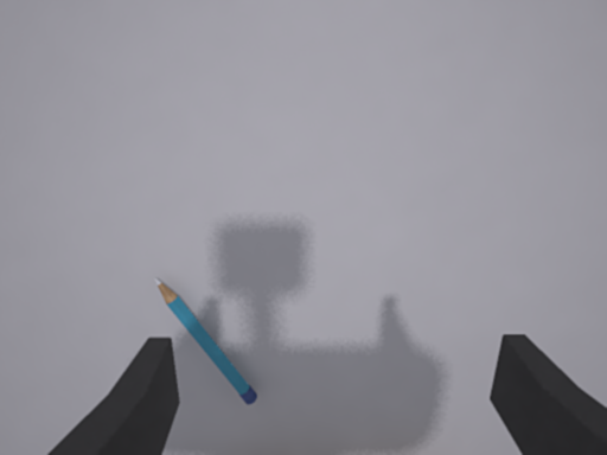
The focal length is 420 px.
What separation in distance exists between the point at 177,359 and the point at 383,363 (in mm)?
113

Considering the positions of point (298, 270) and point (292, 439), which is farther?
point (292, 439)

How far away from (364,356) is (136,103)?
167mm

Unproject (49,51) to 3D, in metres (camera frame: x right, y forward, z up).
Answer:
(-0.101, 0.167, 0.070)

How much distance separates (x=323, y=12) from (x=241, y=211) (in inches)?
3.53

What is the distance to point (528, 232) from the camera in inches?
7.77

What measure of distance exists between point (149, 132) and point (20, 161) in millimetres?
60

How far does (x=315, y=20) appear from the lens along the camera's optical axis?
16.2 cm

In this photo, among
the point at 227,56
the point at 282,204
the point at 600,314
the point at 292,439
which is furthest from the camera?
the point at 292,439

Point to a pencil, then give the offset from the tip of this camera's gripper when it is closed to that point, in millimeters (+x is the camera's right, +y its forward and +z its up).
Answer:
(206,344), offset (-58, 114, -25)

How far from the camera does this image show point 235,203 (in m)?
0.192

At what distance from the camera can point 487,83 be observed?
0.560 feet

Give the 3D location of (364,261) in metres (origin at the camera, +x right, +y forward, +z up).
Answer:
(0.030, 0.204, -0.016)

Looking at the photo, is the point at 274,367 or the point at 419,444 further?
the point at 419,444

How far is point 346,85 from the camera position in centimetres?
17.1

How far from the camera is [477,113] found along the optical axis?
175 millimetres

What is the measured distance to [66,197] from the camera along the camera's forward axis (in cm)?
19.2

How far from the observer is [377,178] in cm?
18.7
